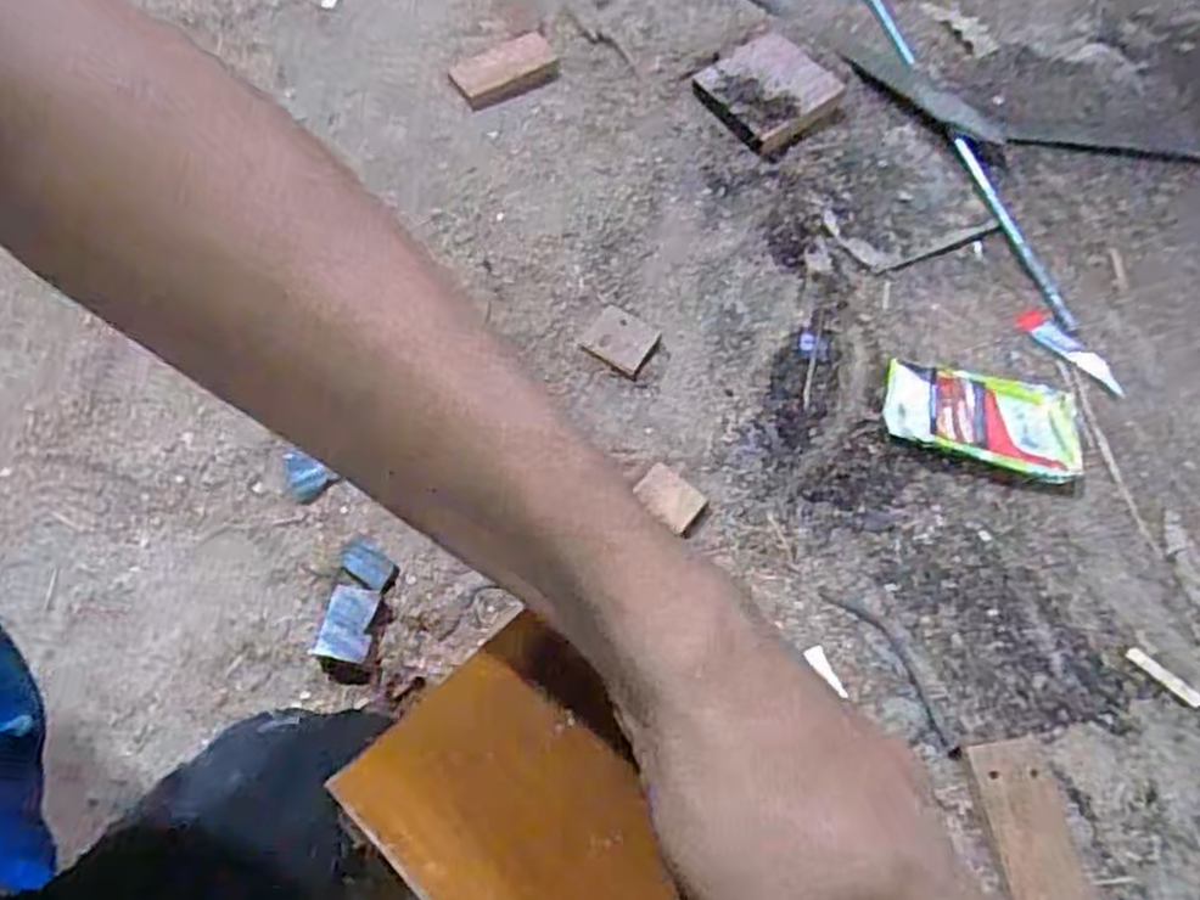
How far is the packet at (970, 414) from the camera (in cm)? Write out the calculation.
Endpoints: (886, 386), (1081, 445)
Physical span ≈ 11.7 cm
Span in pixels = √((1081 − 886)² + (445 − 386)²) = 204 px
Focal length ≈ 860 px
Distance = focal length × physical span ÷ span in pixels = 860 × 11.7 ÷ 204 = 49.3 cm
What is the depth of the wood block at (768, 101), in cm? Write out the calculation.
Endpoints: (731, 50), (811, 129)
Physical span ≈ 8.0 cm
Span in pixels = √((811 − 731)² + (129 − 50)²) = 112 px
Distance = focal length × physical span ÷ span in pixels = 860 × 8.0 ÷ 112 = 61.4 cm
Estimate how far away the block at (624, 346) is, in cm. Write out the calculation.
Endpoints: (591, 322), (649, 358)
Physical span ≈ 4.1 cm
Span in pixels = √((649 − 591)² + (358 − 322)²) = 68 px
Distance = focal length × physical span ÷ span in pixels = 860 × 4.1 ÷ 68 = 51.9 cm
